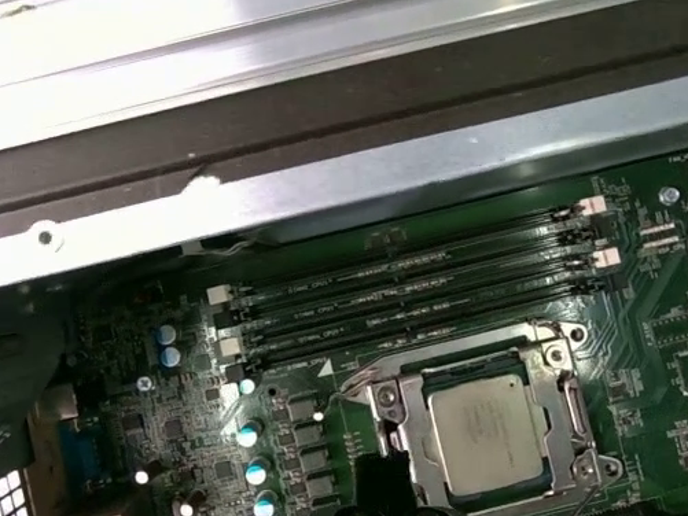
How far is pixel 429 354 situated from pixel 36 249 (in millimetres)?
171

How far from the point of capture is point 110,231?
75 mm

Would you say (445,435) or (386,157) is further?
(445,435)

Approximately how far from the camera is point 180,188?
7.5 cm

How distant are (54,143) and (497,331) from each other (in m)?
0.18

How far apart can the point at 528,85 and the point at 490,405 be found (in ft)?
0.54

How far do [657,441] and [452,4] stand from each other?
207mm

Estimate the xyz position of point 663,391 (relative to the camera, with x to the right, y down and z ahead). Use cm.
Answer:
(13.1, 5.5, 22.3)

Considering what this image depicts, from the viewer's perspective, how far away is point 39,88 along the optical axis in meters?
0.25

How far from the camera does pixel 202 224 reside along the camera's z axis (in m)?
0.08

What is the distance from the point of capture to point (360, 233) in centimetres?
22.4

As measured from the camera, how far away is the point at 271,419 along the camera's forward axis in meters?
0.22

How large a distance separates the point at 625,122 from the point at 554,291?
156mm

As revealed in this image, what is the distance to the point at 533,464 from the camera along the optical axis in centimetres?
21.4

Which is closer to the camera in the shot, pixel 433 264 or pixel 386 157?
pixel 386 157

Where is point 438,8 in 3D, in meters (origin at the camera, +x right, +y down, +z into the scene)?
(0.043, -0.114, 0.246)

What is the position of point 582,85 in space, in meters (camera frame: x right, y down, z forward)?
(0.034, -0.024, 0.076)

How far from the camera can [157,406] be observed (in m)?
0.22

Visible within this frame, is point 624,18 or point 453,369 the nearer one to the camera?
point 624,18

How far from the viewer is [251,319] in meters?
0.22

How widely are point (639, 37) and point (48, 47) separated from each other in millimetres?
257
